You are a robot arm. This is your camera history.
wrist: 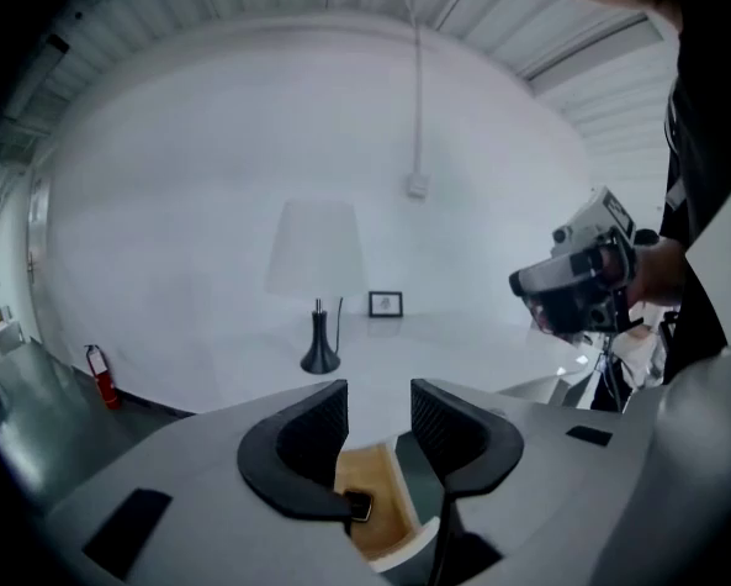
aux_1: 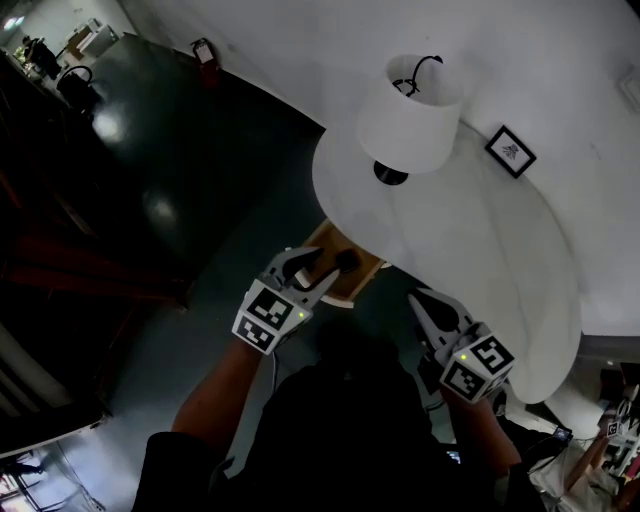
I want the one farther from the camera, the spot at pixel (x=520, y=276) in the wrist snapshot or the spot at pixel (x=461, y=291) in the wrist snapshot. The spot at pixel (x=461, y=291) in the wrist snapshot
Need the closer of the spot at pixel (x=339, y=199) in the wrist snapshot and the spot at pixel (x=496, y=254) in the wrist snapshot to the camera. The spot at pixel (x=339, y=199) in the wrist snapshot
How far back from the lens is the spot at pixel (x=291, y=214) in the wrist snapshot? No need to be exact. 31 cm
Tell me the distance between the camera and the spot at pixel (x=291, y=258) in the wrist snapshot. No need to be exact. 31 cm
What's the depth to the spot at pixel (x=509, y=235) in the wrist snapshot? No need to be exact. 88 cm
